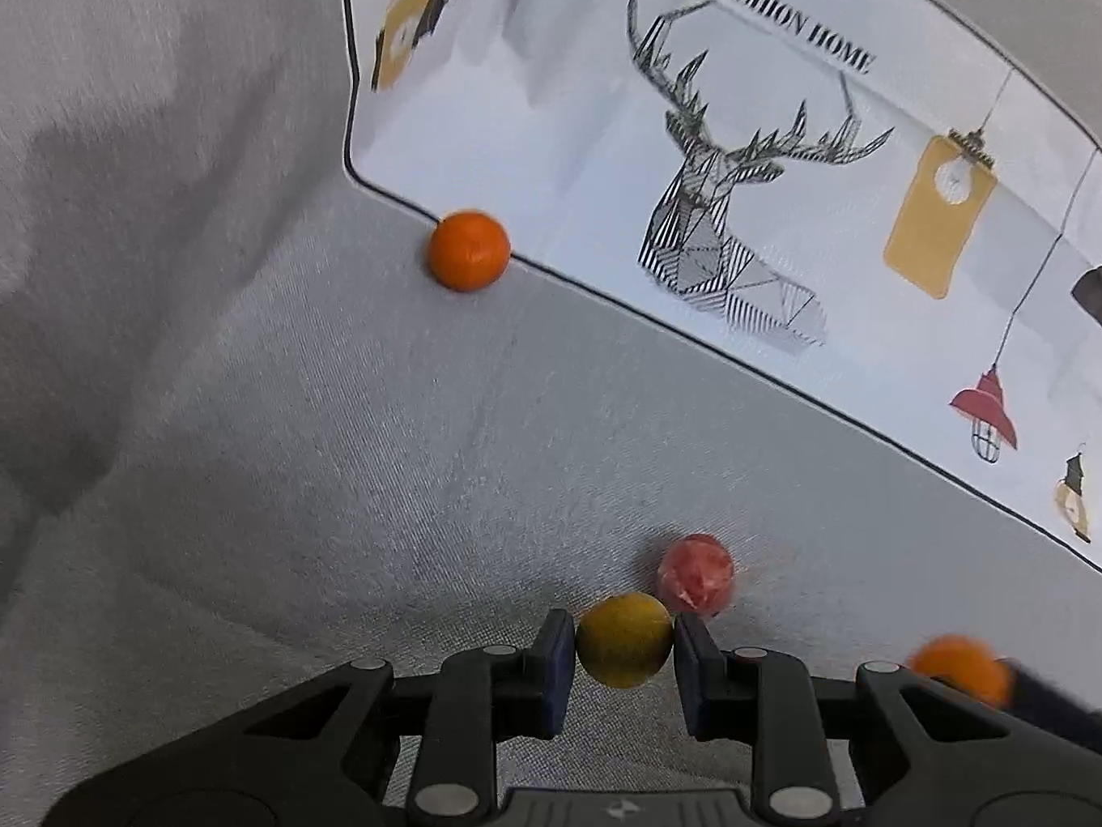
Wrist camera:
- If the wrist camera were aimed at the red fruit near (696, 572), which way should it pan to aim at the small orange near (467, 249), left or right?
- left
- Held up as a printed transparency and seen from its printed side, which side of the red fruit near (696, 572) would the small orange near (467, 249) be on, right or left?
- left
